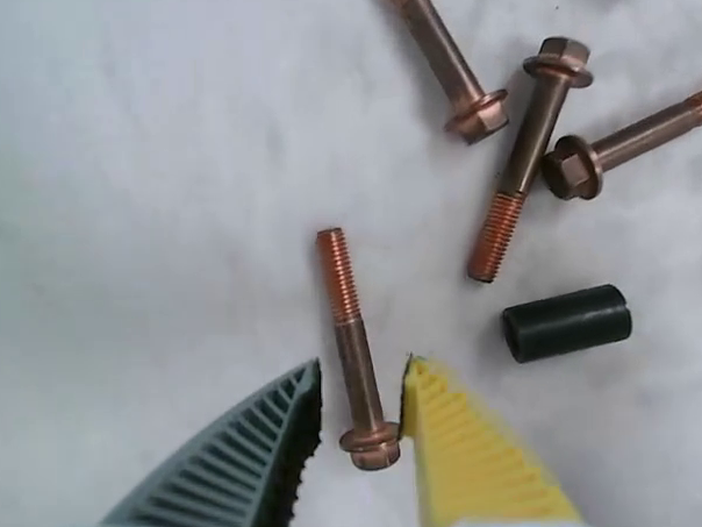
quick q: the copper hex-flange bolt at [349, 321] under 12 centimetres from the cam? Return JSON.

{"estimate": false}

